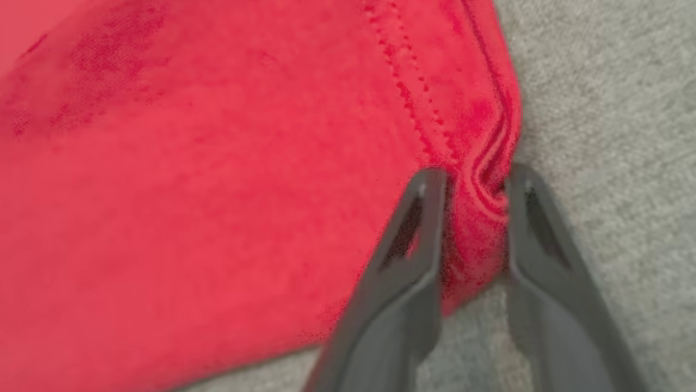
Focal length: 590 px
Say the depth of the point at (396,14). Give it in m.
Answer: 0.108 m from the camera.
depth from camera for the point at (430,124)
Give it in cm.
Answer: It's roughly 10.0 cm from the lens.
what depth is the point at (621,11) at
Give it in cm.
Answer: Looks like 9.5 cm.
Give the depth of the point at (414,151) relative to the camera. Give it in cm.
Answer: Close to 10.1 cm.
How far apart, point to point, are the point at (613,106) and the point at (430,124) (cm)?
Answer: About 3.1 cm, straight-line.
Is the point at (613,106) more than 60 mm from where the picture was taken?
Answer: Yes.
